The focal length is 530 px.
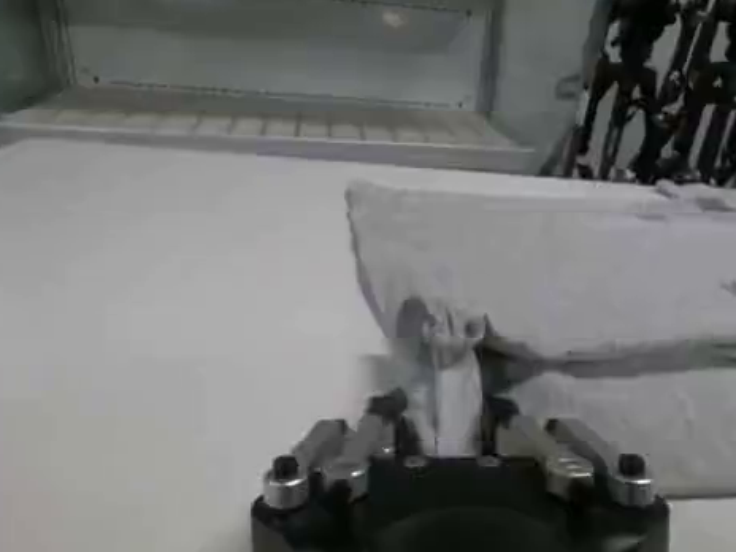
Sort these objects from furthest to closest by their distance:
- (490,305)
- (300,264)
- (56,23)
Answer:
(56,23), (300,264), (490,305)

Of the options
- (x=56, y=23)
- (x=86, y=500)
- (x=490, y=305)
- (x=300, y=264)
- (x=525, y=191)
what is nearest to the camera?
(x=86, y=500)

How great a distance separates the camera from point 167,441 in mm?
207

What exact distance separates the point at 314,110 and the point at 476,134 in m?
0.340

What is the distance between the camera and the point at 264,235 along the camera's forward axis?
1.265 ft

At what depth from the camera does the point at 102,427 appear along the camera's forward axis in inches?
8.38

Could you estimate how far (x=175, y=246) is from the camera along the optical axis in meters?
0.360

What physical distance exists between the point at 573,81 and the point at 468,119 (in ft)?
0.955

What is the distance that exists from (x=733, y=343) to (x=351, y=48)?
1099 millimetres

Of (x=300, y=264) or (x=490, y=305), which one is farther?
(x=300, y=264)

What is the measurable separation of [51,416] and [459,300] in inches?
8.17

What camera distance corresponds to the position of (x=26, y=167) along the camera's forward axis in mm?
479

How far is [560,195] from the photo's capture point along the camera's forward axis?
0.524 metres

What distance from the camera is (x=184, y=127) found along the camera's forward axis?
3.019 feet

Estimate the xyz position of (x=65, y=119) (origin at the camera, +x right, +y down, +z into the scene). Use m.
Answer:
(-0.497, -0.258, 0.907)

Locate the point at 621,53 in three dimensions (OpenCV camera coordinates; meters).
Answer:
(0.523, -0.461, 1.041)

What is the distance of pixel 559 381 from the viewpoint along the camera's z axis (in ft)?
0.767

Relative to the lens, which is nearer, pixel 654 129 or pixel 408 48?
pixel 654 129

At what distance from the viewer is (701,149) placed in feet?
3.695

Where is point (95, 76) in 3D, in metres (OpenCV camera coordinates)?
(-0.573, -0.422, 1.160)

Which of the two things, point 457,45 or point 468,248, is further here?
point 457,45

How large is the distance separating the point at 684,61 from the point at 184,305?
97.1cm

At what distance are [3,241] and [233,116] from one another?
72.2 centimetres
